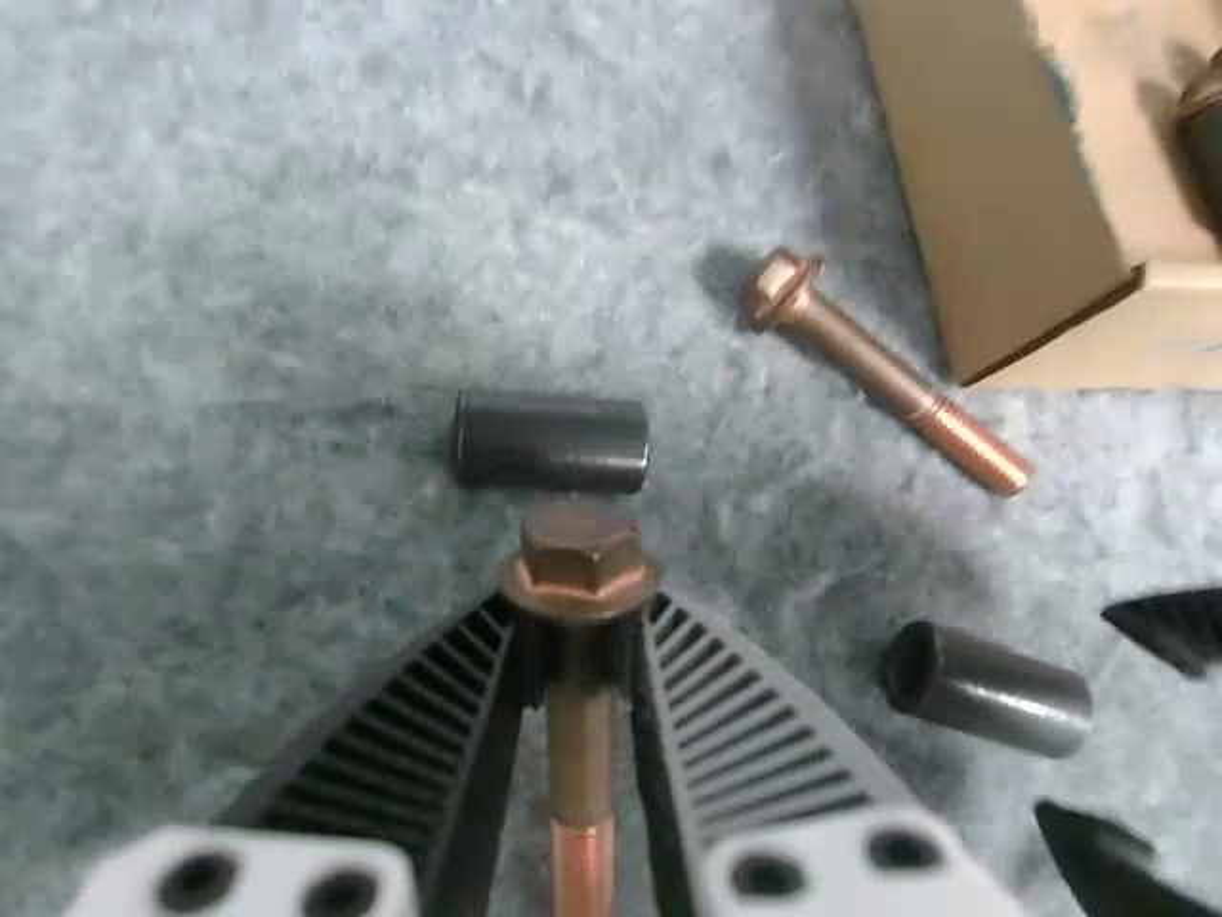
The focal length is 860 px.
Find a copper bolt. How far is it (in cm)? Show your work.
Position in the image: (783, 297)
Edges: (757, 273), (1023, 456)
Span in the image = √((1023 − 757)² + (456 − 273)²) = 323 px
Actual span ≈ 7.1 cm
Distance = focal length × actual span / span in the image = 860 × 7.1 / 323 = 18.9 cm
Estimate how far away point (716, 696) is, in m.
0.096
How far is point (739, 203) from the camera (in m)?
0.198
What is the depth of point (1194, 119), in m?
0.233
